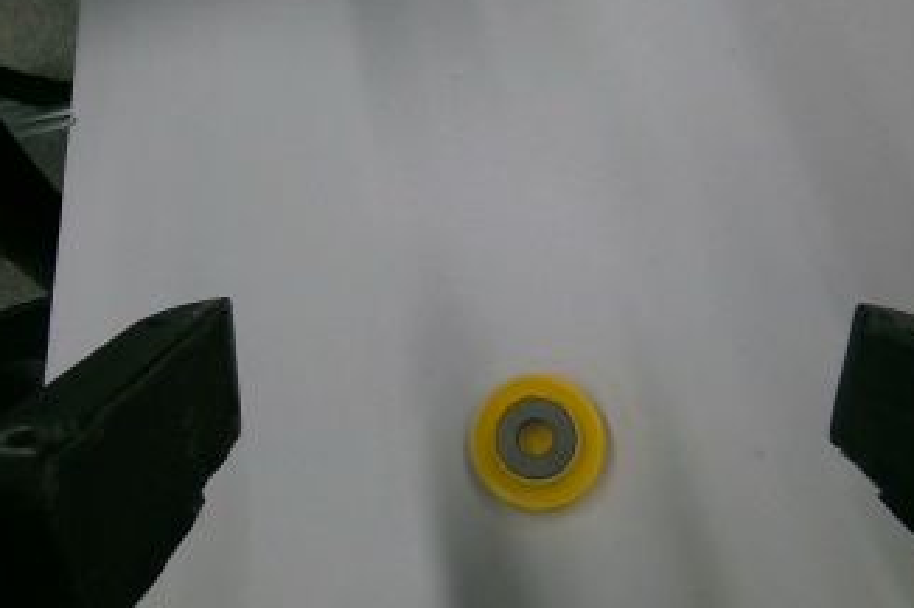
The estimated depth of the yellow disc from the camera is 0.13 meters.
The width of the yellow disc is 0.03 meters.
